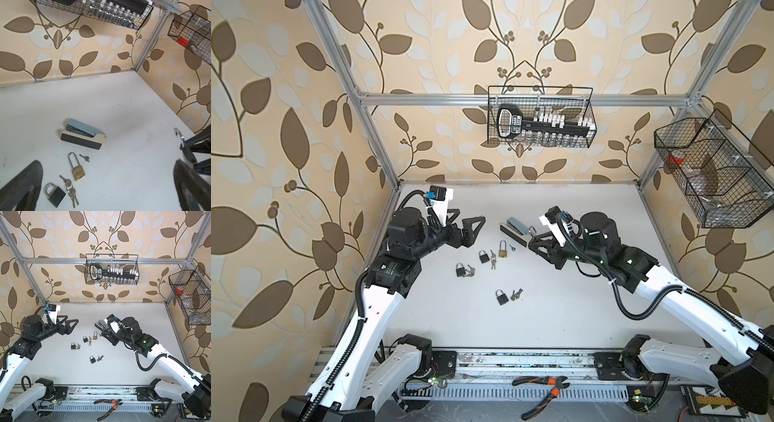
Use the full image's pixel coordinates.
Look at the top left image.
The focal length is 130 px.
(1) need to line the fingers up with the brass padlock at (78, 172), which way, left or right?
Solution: left
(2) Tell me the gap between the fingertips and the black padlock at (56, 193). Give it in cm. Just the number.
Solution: 33.1
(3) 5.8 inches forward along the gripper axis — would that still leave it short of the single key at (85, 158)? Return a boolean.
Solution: True
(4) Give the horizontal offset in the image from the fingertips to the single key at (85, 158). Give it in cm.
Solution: left: 7.1
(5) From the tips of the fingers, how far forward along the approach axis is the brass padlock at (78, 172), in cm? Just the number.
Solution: 18.4
